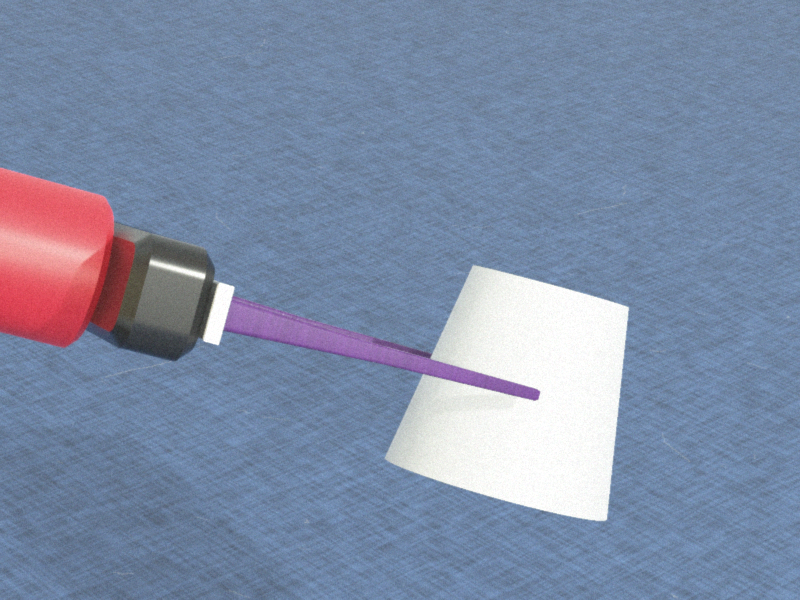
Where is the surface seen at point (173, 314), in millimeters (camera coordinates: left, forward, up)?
(74, 727, -5)

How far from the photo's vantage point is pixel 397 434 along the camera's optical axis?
2.733ft

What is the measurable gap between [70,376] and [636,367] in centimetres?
30.9

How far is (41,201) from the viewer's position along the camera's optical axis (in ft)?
2.47

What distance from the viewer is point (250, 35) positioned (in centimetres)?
171.1

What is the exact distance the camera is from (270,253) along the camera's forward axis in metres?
1.34

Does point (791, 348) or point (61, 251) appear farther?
point (791, 348)

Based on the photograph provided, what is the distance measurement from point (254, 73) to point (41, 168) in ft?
0.79

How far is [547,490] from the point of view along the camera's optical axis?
0.80 metres

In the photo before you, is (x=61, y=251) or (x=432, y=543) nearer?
(x=61, y=251)

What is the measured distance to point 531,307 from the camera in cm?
80.8

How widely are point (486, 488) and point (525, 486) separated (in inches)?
0.56

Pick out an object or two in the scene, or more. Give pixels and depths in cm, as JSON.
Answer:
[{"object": "cup", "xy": [514, 431], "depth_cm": 80.0}]

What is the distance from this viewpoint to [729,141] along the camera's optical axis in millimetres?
1548

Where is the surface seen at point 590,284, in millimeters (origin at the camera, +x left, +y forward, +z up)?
(-113, 1319, 9)

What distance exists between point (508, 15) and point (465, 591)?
86.0 cm

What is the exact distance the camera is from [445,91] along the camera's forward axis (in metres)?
1.61

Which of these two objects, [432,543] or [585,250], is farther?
[585,250]
